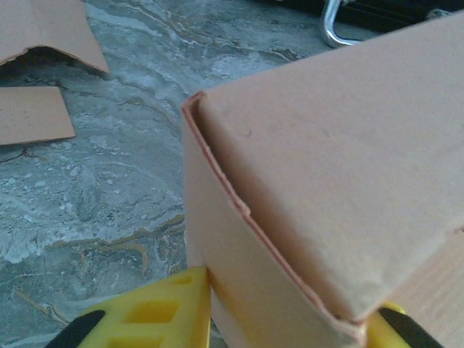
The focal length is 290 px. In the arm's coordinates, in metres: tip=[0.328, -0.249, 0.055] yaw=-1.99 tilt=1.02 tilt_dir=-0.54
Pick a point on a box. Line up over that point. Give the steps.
Box: at (326, 167)
Going straight down, the gripper lands at: (239, 281)
Gap right in the image ~ 0.011 m
Gap up in the image ~ 0.016 m
Image right, in the arm's axes = (cos(yaw), sin(yaw)) = (cos(-1.99), sin(-1.99)) = (-0.407, -0.913)
Image up, in the arm's axes = (-sin(yaw), cos(yaw)) = (0.913, -0.407)
Move = gap right * image right + gap up * image up = 0.011 * (-0.407, -0.913) + 0.016 * (0.913, -0.407) = (0.010, -0.017) m
Target = tip + move = (0.328, -0.249) + (0.010, -0.017) = (0.338, -0.266) m
Distance to move = sqrt(0.010**2 + (-0.017)**2) = 0.01972 m
Lined up to begin with (within 0.02 m)? 0.01972 < 0.02, so yes
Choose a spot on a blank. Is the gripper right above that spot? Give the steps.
Blank: at (43, 29)
Going straight down, the gripper lands at: (239, 281)
Gap right in the image ~ -0.103 m
Gap up in the image ~ 0.123 m
Image right, in the arm's axes = (cos(yaw), sin(yaw)) = (cos(-1.99), sin(-1.99)) = (-0.407, -0.913)
Image up, in the arm's axes = (-sin(yaw), cos(yaw)) = (0.913, -0.407)
Move = gap right * image right + gap up * image up = -0.103 * (-0.407, -0.913) + 0.123 * (0.913, -0.407) = (0.154, 0.044) m
Target = tip + move = (0.328, -0.249) + (0.154, 0.044) = (0.482, -0.205) m
Distance to move = sqrt(0.154**2 + 0.044**2) = 0.160 m
Lined up (within 0.02 m)? 0.160 >= 0.02, so no
